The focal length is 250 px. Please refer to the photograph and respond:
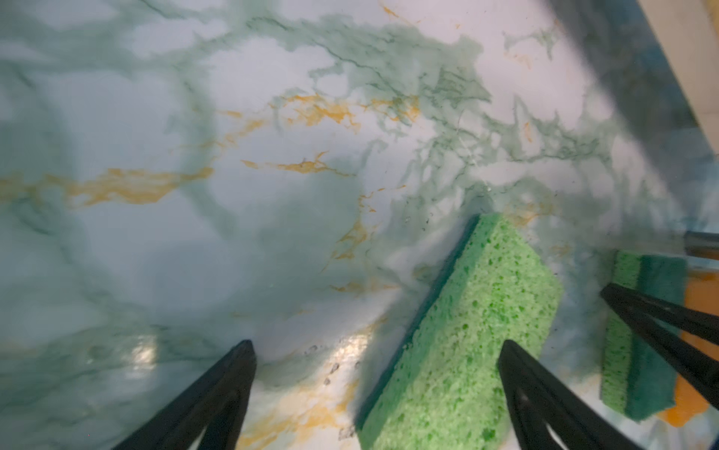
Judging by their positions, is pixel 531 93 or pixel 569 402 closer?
pixel 569 402

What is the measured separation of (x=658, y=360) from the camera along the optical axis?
0.637 feet

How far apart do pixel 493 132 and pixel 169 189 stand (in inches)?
6.09

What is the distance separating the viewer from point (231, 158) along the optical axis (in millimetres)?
93

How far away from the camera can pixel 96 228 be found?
3.11 inches

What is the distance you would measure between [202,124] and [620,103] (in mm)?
283

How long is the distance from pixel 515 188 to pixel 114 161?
0.18 m

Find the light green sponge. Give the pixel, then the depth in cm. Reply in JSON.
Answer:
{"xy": [466, 331], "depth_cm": 11.8}

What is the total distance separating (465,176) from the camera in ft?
0.45

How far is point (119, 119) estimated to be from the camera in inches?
3.15

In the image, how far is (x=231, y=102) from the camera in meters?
0.09

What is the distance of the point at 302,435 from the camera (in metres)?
0.11

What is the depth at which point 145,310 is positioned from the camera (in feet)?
0.28

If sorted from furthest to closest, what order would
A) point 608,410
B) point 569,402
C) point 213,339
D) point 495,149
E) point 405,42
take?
point 608,410
point 495,149
point 405,42
point 213,339
point 569,402

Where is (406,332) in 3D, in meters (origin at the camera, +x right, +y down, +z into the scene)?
(0.016, 0.058, 0.127)

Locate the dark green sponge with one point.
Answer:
(651, 355)

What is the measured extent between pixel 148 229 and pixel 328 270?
6.4cm

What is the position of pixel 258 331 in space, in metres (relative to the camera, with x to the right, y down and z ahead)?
(-0.046, 0.045, 0.099)

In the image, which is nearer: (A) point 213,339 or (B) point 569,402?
(B) point 569,402
